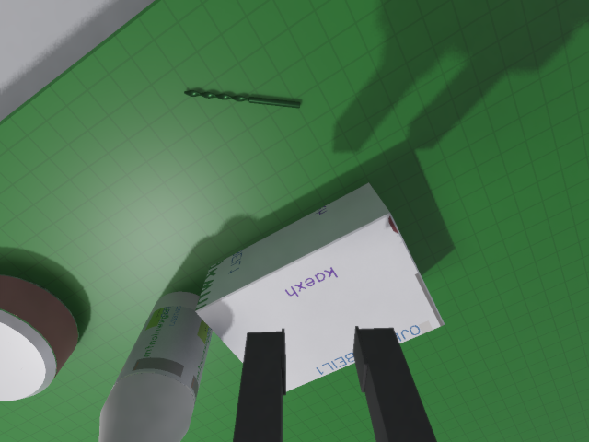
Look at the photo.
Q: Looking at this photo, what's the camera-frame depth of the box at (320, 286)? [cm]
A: Estimated at 17.9cm.
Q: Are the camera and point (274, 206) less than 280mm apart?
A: yes
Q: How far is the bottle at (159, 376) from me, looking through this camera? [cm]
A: Roughly 17.1cm from the viewpoint.
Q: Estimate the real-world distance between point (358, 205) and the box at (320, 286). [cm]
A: They're about 4.9cm apart.
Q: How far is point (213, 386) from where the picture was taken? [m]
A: Somewhere near 0.274m.
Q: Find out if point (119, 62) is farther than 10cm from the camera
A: yes
